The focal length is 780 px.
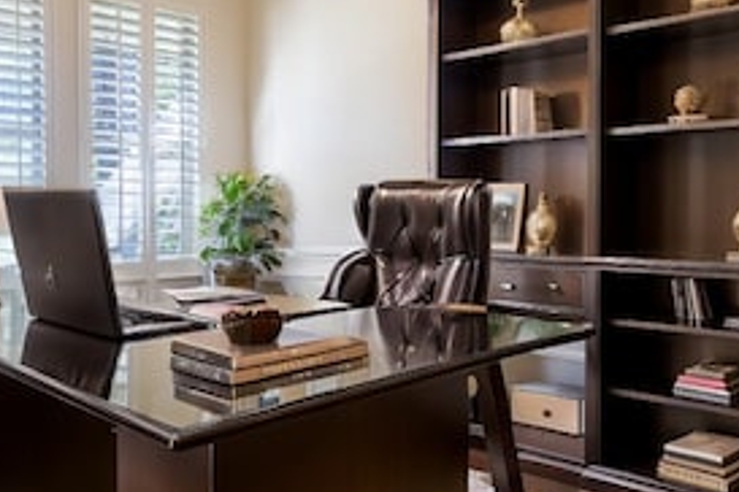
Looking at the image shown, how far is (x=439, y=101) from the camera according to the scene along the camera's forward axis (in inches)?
140

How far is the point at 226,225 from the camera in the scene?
15.3ft

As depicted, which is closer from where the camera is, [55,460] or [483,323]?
[483,323]

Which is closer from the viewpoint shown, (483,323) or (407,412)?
(407,412)

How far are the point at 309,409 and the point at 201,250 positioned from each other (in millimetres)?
3825

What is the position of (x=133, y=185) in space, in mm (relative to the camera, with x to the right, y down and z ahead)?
(-1366, -364, 4580)

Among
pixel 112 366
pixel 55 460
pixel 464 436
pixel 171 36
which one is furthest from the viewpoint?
pixel 171 36

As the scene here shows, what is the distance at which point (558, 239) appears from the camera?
3422 mm

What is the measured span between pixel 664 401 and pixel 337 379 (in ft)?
6.11

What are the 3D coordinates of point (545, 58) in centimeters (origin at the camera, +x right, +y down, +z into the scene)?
(80, -86, 348)

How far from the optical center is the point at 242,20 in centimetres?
506

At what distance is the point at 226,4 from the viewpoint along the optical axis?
196 inches

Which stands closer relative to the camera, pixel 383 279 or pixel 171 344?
pixel 171 344

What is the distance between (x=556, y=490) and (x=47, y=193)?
2.13 meters

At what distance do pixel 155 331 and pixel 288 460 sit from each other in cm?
61

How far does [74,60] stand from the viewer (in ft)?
14.1

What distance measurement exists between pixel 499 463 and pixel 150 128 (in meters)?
3.32

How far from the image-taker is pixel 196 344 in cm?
148

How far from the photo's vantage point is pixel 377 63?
4.20 meters

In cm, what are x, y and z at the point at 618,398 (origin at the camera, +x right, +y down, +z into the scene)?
(97, 58, 303)

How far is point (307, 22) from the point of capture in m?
4.63

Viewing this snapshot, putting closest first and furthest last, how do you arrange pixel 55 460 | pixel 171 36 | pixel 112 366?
pixel 112 366 → pixel 55 460 → pixel 171 36

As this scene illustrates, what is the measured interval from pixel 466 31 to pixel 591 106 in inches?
37.3
